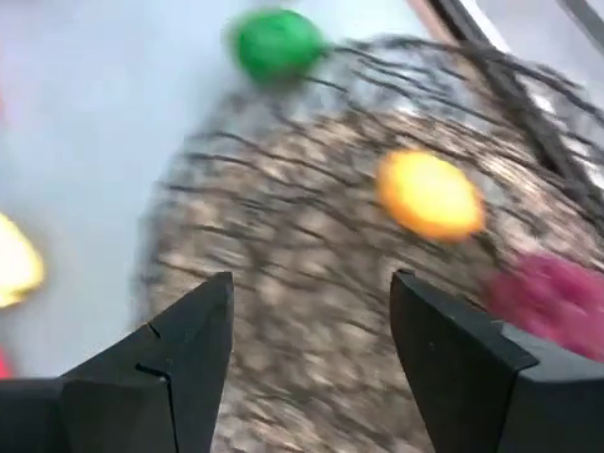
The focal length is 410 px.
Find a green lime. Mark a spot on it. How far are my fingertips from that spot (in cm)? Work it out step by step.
Where the fingertips would meet: pixel (322, 292), depth ~ 10.9 cm
Green lime: pixel (277, 39), depth ~ 34.0 cm
Ahead = object depth - fingertip depth = 34.0 - 10.9 = 23.1 cm
Right of the fingertips ~ -1.5 cm
Down from the fingertips ~ -17.0 cm
Distance = sqrt(ahead**2 + right**2 + down**2) = sqrt(23.1**2 + (-1.5)**2 + (-17.0)**2) = 28.7 cm
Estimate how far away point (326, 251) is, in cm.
33.6
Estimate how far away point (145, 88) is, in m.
0.403
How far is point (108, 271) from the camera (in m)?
0.347
